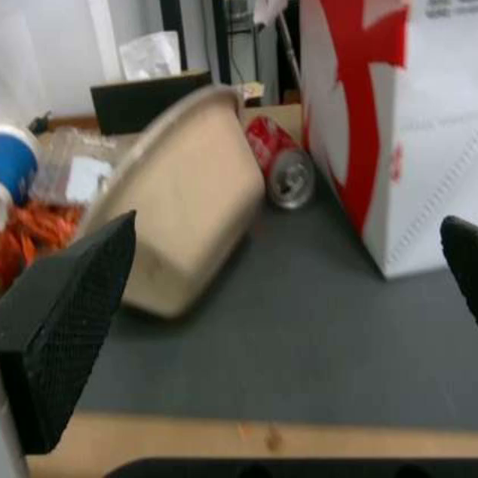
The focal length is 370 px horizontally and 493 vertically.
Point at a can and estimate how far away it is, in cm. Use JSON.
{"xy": [286, 163], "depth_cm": 40.7}
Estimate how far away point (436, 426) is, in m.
0.204
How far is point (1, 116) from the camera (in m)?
0.906
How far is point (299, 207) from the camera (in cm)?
42.3
